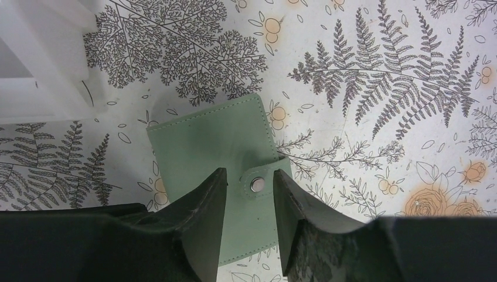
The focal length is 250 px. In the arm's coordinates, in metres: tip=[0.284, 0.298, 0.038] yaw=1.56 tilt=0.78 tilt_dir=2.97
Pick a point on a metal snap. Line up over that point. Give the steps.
Metal snap: pixel (258, 183)
Going straight down, the gripper lands at: (246, 169)
Gap right in the image ~ 0.007 m
Gap up in the image ~ -0.008 m
Image right, in the arm's axes = (cos(yaw), sin(yaw)) = (cos(1.56), sin(1.56)) = (0.011, 1.000)
Image up, in the arm's axes = (-sin(yaw), cos(yaw)) = (-1.000, 0.011)
Move = gap right * image right + gap up * image up = 0.007 * (0.011, 1.000) + (-0.008) * (-1.000, 0.011) = (0.008, 0.007) m
Target = tip + move = (0.284, 0.298) + (0.008, 0.007) = (0.292, 0.305) m
Distance to move = sqrt(0.008**2 + 0.007**2) = 0.011 m
Already lined up (within 0.02 m)? 0.011 < 0.02, so yes
